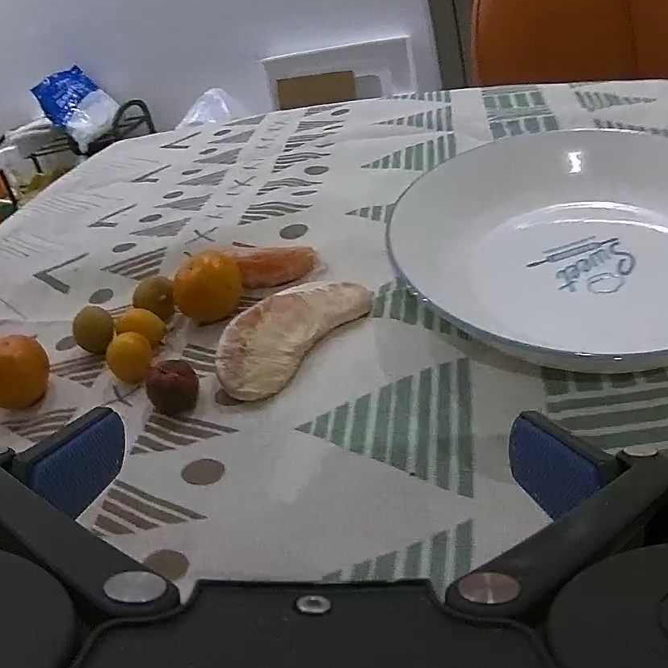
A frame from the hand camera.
Which half of a mirrored copy of this photo contains the orange at pixel x=11, y=364, right or left? Answer: right
From the viewpoint of someone facing the lens, which side is the orange at pixel x=11, y=364 on when compared to the peeled pomelo segment at pixel x=262, y=346, right or left? Answer: right
The white shallow bowl at pixel x=572, y=248 sits toward which compass direction, west or east, if this photo was taken with the camera level and looking north? Answer: east
Moving sideways, through which edge could the white shallow bowl at pixel x=572, y=248 leave the frame only after the longer trip: left or right? Answer: left
